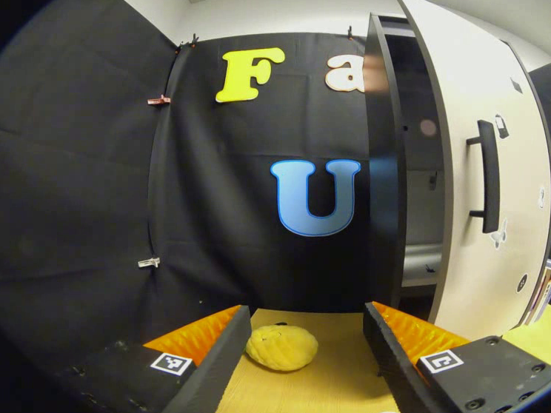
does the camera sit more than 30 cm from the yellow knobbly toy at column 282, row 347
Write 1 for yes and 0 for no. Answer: 1
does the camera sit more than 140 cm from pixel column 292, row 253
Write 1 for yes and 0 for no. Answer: 0
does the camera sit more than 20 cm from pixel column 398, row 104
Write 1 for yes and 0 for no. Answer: 1
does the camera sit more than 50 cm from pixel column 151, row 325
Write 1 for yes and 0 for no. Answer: 1
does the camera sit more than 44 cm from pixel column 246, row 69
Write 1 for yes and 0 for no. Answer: 1
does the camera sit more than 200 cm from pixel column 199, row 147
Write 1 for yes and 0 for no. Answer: 0
